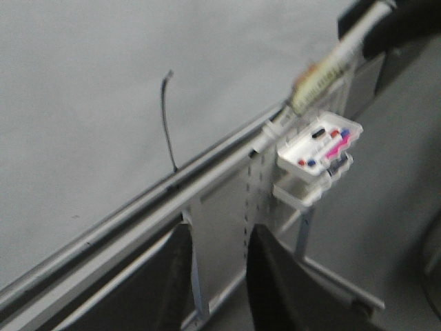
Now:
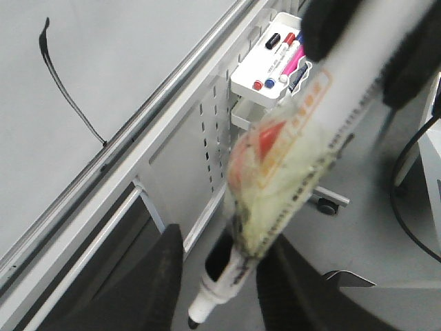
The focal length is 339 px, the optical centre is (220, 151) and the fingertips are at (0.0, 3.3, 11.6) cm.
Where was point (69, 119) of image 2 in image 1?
[161, 141]
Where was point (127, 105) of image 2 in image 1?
[198, 145]
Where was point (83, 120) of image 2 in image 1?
[168, 145]
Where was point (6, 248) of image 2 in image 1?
[89, 225]
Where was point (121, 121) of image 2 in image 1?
[191, 155]
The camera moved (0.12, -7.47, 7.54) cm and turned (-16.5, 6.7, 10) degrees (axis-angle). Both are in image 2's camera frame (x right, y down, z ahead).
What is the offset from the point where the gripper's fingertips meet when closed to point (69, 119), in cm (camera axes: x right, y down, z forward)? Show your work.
Same point in image 1: (161, 141)
Lens distortion: small
Without the rotation = (161, 141) rotated by (16.5, -6.7, -10) degrees = (105, 53)
Parallax in y = 53 - 119 = -66 px
Pixels from centre = 53 - 151 = -98 px
Depth = (focal length · move down - pixels from centre · move ahead) / parallax = (339 · (-7.47) - (-98) · 7.54) / (-66) = (-2532.33 - (-738.92)) / (-66) = -1793.41 / (-66) = 27.2 cm
Right of the camera = (x - centre x) · depth / focal length = (69 - 220) · 27.2 / 339 = -12.1 cm
Down from the camera = (y - centre y) · depth / focal length = (119 - 151) · 27.2 / 339 = -2.6 cm
From the fingertips = (right, down, depth) - fingertips = (-12.1, -2.6, 27.2) - (0.0, 3.3, 11.6) = (-12.1, -5.9, 15.6) cm
If I closed now, would that point be between the fingertips? no
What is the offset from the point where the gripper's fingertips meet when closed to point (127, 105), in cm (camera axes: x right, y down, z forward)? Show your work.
Same point in image 1: (198, 145)
Lens distortion: small
Without the rotation = (198, 145) rotated by (16.5, -6.7, -10) degrees = (146, 51)
Parallax in y = 51 - 105 = -54 px
Pixels from centre = 51 - 151 = -100 px
Depth = (focal length · move down - pixels from centre · move ahead) / parallax = (339 · (-7.47) - (-100) · 7.54) / (-54) = (-2532.33 - (-754)) / (-54) = -1778.33 / (-54) = 32.9 cm
Right of the camera = (x - centre x) · depth / focal length = (127 - 220) · 32.9 / 339 = -9.0 cm
Down from the camera = (y - centre y) · depth / focal length = (105 - 151) · 32.9 / 339 = -4.5 cm
From the fingertips = (right, down, depth) - fingertips = (-9.0, -4.5, 32.9) - (0.0, 3.3, 11.6) = (-9.0, -7.8, 21.3) cm
If I closed now, would that point be between the fingertips? no
